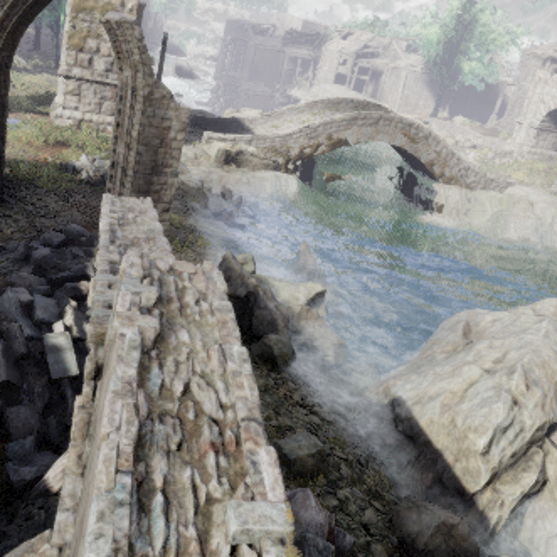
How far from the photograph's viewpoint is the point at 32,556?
15.4ft

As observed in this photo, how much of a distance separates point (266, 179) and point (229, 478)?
75.9 ft

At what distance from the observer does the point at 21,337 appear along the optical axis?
770 cm

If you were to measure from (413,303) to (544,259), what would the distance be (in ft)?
34.8

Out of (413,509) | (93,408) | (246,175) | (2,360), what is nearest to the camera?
(93,408)

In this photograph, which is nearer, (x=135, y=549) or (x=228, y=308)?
(x=135, y=549)

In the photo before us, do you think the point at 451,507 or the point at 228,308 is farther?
the point at 451,507

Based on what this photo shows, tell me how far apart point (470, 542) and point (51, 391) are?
601cm

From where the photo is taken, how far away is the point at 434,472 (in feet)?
31.2

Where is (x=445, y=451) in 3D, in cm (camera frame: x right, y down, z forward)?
(274, 276, 955)

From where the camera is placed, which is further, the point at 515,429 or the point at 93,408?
the point at 515,429

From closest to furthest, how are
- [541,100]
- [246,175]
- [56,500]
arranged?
[56,500] < [246,175] < [541,100]

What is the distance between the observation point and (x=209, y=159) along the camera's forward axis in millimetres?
24492

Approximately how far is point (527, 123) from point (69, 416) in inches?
1535

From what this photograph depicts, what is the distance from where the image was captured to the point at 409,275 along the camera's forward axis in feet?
73.8

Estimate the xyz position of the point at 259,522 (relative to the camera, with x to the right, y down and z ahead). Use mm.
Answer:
(-81, 1021, 2529)

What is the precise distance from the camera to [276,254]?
1945 cm

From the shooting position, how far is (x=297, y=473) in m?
8.33

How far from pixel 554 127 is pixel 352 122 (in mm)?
18561

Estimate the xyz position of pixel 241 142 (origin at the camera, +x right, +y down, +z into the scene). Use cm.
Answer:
(-189, -707, 2684)

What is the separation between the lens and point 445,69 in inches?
2043

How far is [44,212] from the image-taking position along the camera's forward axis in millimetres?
13445

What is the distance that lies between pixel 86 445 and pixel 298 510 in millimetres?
3281
